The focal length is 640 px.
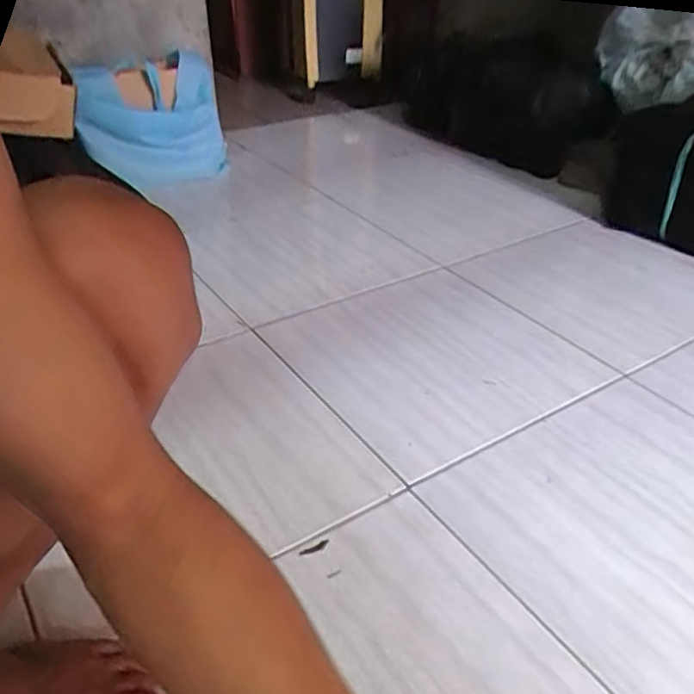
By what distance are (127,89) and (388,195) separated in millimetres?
548

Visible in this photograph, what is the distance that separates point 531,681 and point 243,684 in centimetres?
36.4

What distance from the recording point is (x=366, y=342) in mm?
981

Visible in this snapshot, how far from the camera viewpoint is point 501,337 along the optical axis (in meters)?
1.00

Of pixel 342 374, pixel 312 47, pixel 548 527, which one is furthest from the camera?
pixel 312 47

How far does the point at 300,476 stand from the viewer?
0.76m

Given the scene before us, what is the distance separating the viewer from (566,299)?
107.2cm

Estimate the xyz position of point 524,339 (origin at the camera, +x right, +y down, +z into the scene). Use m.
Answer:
(0.277, -0.011, 1.005)

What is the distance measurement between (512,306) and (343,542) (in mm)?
548

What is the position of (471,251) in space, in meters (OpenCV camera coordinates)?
(0.241, -0.184, 1.248)

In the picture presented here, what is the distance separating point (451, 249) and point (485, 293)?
200 millimetres

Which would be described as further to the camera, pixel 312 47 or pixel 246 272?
pixel 312 47

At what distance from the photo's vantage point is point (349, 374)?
91.8 centimetres

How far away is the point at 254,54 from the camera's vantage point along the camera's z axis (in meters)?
1.99

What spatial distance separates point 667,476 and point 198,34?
3.974 feet

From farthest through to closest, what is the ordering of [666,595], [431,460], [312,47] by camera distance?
[312,47]
[431,460]
[666,595]

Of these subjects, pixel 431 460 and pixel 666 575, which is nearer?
pixel 666 575

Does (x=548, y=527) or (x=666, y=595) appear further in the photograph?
(x=548, y=527)

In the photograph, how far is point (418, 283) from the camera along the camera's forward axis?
111.6 centimetres

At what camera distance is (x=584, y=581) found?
641 mm

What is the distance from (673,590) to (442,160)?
40.86 inches

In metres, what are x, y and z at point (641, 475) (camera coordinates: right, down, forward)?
(0.346, 0.151, 0.756)

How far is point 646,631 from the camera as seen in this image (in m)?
0.60
